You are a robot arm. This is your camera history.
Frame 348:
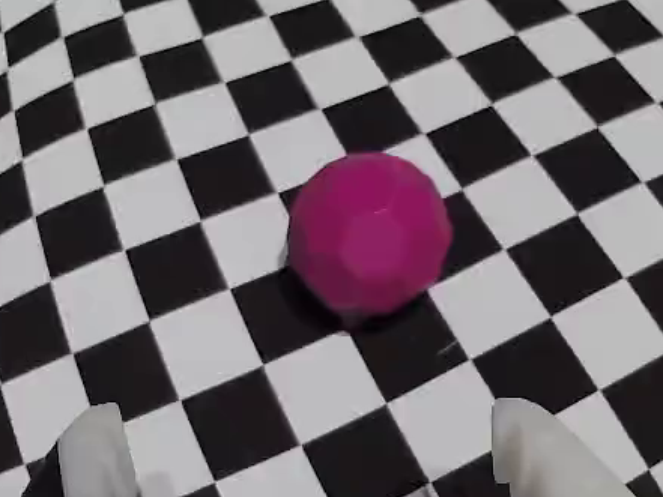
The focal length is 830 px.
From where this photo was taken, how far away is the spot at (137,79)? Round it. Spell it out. twenty-two centimetres
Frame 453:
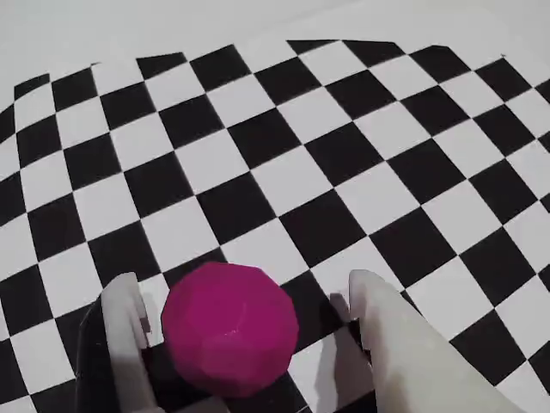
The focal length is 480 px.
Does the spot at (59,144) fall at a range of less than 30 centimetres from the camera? yes
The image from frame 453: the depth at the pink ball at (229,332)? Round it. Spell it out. ten centimetres
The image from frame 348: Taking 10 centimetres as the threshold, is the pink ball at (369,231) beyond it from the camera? yes
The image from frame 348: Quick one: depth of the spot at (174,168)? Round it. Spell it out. twenty centimetres
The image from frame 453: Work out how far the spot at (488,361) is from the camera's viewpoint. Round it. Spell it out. twelve centimetres
